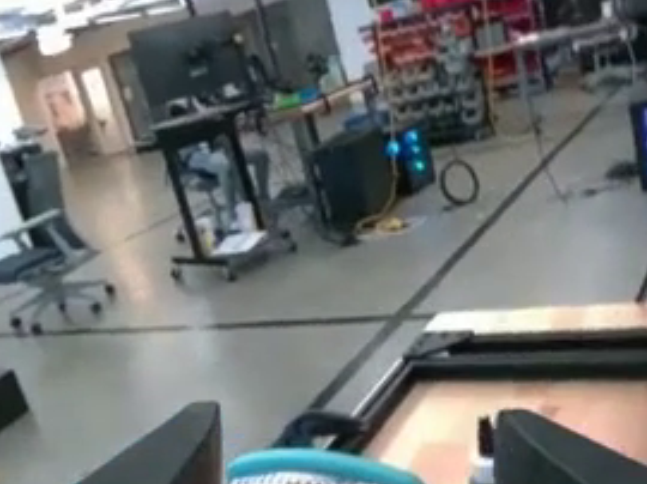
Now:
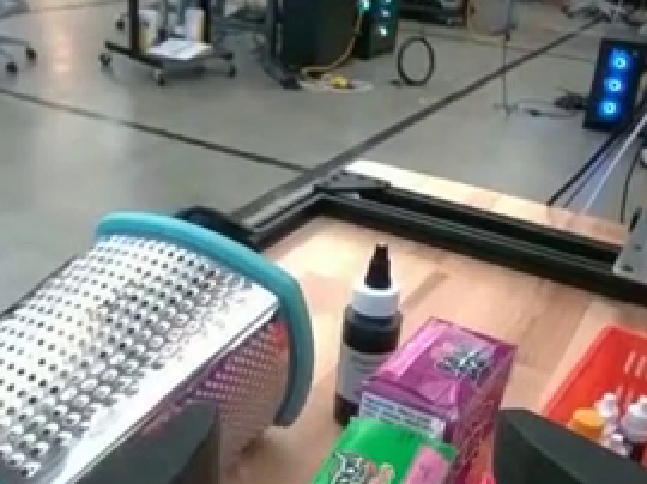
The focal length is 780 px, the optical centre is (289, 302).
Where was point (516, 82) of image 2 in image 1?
[561, 169]
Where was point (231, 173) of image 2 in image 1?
[321, 342]
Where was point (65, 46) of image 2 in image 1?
[139, 273]
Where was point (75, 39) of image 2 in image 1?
[145, 264]
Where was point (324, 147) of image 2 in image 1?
[400, 289]
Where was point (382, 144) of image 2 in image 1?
[454, 269]
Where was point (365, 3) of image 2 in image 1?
[394, 147]
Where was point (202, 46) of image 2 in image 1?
[259, 234]
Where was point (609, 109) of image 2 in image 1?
out of view
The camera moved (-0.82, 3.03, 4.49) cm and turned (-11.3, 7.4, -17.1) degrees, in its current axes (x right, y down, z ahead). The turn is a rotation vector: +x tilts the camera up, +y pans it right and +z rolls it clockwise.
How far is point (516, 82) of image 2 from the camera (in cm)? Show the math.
Same point in image 1: (561, 169)
Lens distortion: small
Corrected for the turn = (561, 169) rotated by (11.3, -7.4, 17.1) degrees = (512, 88)
Parallax in y = 88 - 82 = 6 px, too small to triangulate
Depth by eye: about 491.3 cm
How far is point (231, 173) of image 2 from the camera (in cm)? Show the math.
Same point in image 1: (321, 342)
Lens distortion: small
Corrected for the turn = (321, 342) rotated by (11.3, -7.4, 17.1) degrees = (231, 182)
Parallax in y = 182 - 173 = 9 px, too small to triangulate
Depth by eye: about 326.9 cm
